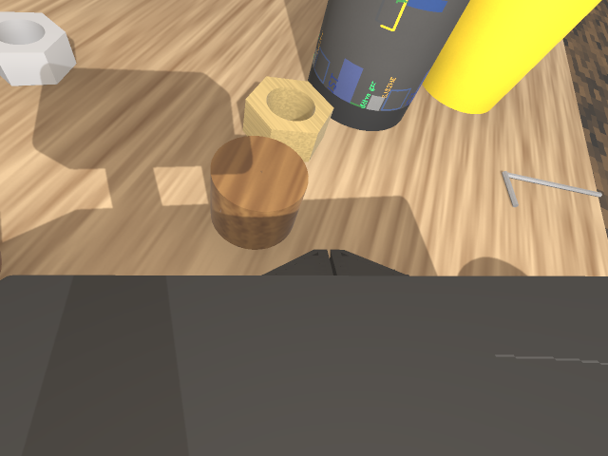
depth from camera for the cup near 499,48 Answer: Roughly 19.7 cm from the viewpoint.
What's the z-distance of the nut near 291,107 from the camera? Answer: 18.9 cm.
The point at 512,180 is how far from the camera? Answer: The point at 512,180 sits about 21.1 cm away.
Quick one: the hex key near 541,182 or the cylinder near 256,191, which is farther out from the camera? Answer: The hex key, I'd say.
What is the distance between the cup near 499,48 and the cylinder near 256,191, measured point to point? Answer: roughly 16.9 cm
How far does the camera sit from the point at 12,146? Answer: It's roughly 14.9 cm from the lens.
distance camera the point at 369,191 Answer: Around 18.0 cm.
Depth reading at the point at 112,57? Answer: It's about 19.1 cm away.
